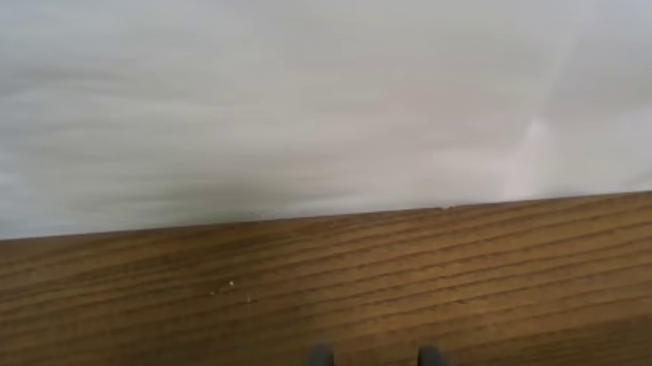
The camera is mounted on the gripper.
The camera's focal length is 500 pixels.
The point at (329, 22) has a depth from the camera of 199 millimetres.
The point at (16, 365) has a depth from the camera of 219 millimetres.
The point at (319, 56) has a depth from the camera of 209 millimetres.
